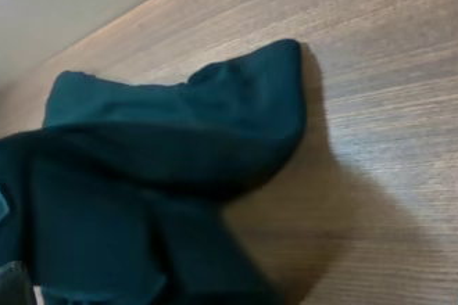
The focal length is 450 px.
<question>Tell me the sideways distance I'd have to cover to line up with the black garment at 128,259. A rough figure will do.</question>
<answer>7 cm to the left.</answer>
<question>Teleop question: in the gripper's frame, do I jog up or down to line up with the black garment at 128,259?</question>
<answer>Down.</answer>
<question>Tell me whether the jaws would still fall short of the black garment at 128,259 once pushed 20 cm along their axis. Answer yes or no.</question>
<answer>No.</answer>
